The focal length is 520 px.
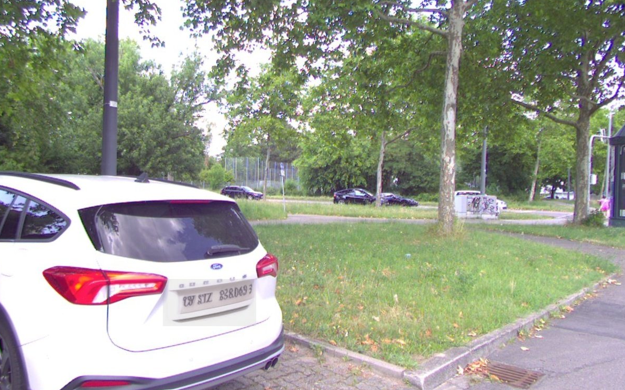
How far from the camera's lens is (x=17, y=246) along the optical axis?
296cm

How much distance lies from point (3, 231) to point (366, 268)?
235 inches

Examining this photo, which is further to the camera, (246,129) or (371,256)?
(246,129)

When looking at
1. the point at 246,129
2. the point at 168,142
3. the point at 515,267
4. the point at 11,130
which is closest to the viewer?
the point at 515,267

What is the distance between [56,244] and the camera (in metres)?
2.77

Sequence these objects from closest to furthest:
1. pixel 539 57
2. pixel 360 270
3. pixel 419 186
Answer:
1. pixel 360 270
2. pixel 539 57
3. pixel 419 186

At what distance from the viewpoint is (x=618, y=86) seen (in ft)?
73.4

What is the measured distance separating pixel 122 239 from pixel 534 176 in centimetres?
7180

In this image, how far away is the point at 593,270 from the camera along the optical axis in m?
9.69

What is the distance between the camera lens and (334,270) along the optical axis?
7.98 metres

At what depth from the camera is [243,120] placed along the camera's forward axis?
41.1 meters

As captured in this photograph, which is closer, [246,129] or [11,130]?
[11,130]

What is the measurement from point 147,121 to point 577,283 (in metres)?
20.3

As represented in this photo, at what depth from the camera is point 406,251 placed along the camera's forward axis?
1046cm

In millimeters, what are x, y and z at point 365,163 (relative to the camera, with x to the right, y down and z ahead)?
(6304, -3715, 65555)

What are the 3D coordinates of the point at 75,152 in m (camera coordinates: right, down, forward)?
(-11.94, -2.07, 24.82)

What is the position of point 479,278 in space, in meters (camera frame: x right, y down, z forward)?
(2.29, 1.13, 7.71)

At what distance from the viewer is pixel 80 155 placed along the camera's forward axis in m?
22.9

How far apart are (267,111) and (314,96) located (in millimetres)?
7911

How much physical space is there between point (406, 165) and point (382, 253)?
184ft

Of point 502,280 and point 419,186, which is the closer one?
point 502,280

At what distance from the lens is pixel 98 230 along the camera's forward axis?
2715 millimetres

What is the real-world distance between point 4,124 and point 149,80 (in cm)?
829
